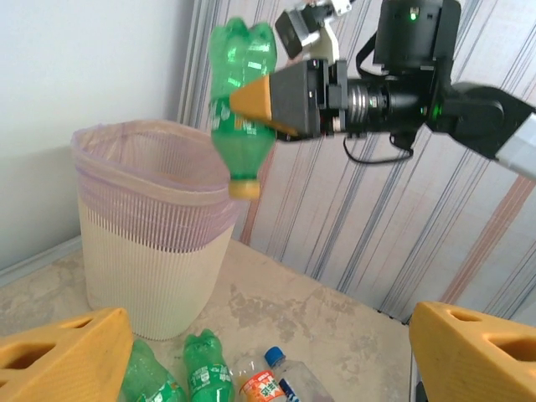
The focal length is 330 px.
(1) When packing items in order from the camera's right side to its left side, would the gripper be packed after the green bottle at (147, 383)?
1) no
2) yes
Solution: 1)
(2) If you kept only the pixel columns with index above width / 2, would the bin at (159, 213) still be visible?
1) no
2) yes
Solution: 1)
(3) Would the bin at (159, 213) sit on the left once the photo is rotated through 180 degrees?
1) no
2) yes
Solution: 1)
